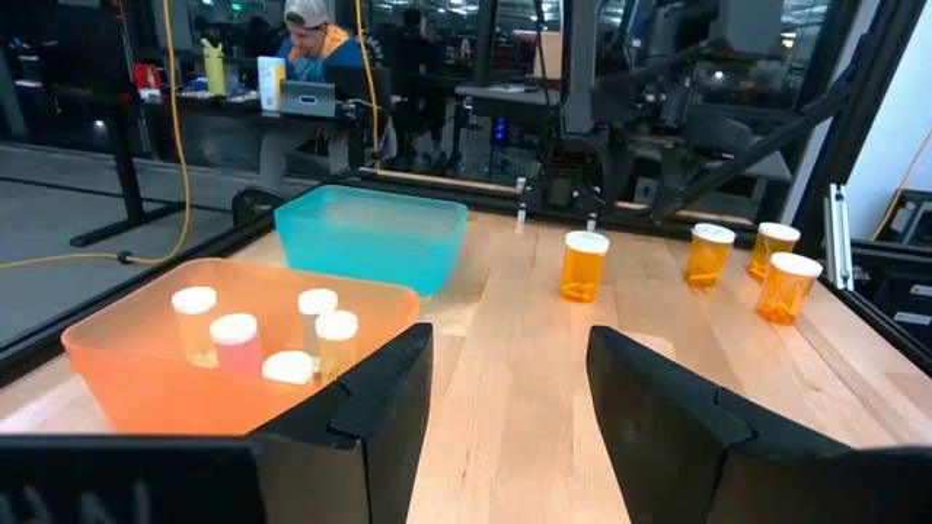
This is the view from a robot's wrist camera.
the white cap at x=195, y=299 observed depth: 32.0 centimeters.
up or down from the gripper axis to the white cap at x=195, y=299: Down.
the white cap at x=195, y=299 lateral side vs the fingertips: Left.
